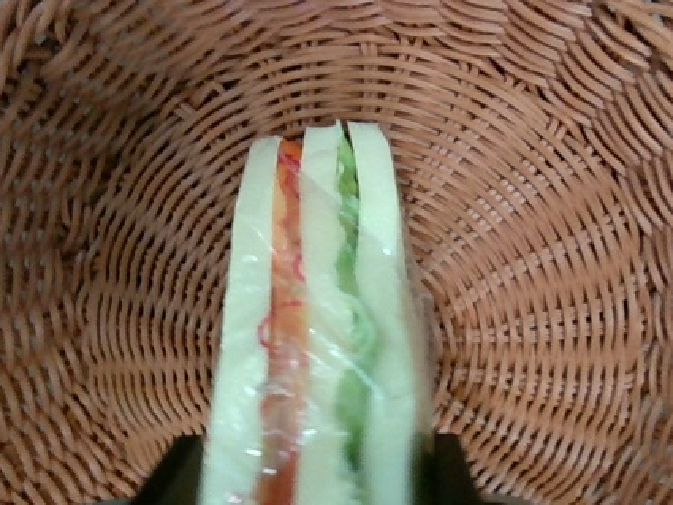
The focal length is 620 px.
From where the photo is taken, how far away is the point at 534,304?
0.701ft

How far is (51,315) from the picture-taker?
0.806 ft

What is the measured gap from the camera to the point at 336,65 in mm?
215

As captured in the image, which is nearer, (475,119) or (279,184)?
(279,184)

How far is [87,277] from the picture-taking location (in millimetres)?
248

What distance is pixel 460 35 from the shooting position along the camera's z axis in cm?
19.9

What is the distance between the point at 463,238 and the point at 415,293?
3.0 cm

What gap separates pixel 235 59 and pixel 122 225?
0.08 m

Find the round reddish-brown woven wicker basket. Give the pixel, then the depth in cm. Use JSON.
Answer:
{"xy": [640, 265], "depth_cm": 20.4}

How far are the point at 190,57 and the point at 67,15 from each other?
4.1 cm

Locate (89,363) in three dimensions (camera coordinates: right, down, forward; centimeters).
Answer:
(-9.8, 4.4, 25.4)

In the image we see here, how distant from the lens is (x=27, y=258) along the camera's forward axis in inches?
9.22

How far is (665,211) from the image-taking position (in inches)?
7.45

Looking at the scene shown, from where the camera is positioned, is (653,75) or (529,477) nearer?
(653,75)

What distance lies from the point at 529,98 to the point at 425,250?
6.4 cm

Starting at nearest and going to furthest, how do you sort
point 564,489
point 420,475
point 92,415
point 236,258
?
point 420,475
point 236,258
point 564,489
point 92,415

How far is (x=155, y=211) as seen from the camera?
0.775 ft

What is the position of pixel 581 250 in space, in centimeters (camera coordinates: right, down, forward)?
(8.6, -0.1, 20.8)
